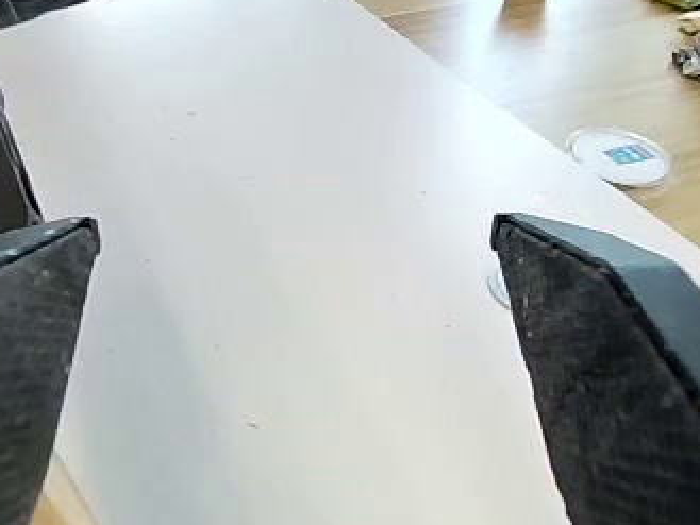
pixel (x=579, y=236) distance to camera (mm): 89
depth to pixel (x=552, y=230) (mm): 93
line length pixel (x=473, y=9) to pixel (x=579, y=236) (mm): 724
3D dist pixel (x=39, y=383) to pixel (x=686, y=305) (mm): 75
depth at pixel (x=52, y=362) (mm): 84
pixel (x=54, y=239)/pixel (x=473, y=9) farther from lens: pixel (x=473, y=9)
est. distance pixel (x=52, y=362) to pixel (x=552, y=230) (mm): 71
